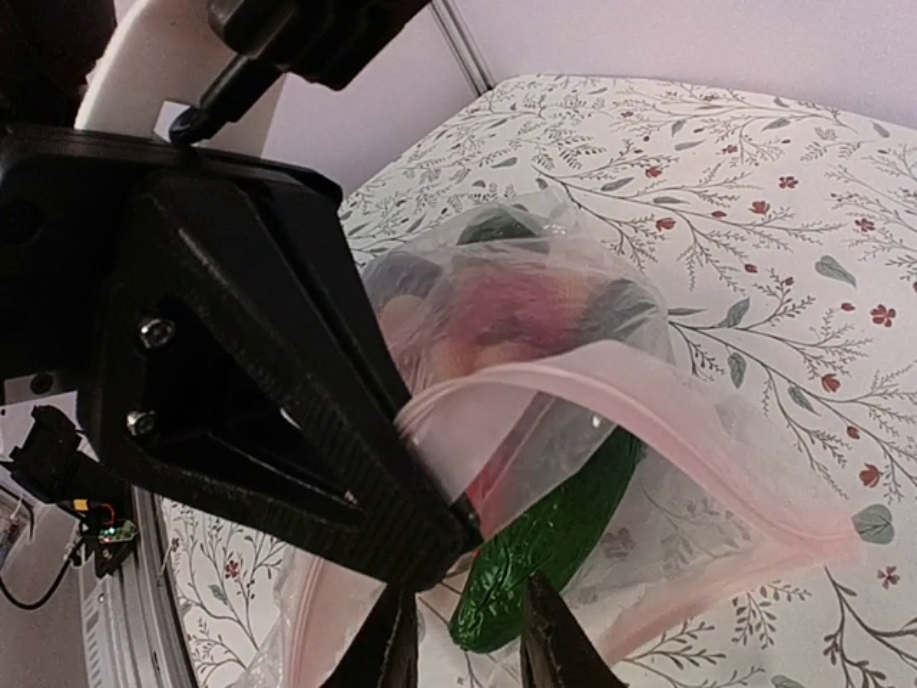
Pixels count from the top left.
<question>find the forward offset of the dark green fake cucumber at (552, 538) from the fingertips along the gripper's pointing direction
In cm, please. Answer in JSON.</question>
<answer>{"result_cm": 5.3}</answer>
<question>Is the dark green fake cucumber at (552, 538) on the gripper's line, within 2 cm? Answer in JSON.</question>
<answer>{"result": false}</answer>
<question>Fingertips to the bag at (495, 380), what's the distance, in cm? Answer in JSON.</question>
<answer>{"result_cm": 5.0}</answer>
